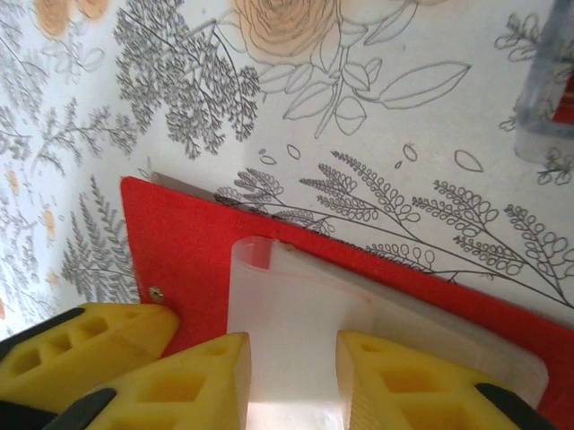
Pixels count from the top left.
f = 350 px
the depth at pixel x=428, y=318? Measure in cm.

8.4 centimetres

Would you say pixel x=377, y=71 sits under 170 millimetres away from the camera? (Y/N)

Y

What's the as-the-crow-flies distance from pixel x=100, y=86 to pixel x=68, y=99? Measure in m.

0.034 metres

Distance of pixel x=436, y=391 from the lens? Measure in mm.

67 millimetres

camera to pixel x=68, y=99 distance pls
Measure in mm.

181 millimetres

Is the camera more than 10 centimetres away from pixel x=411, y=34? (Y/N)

N

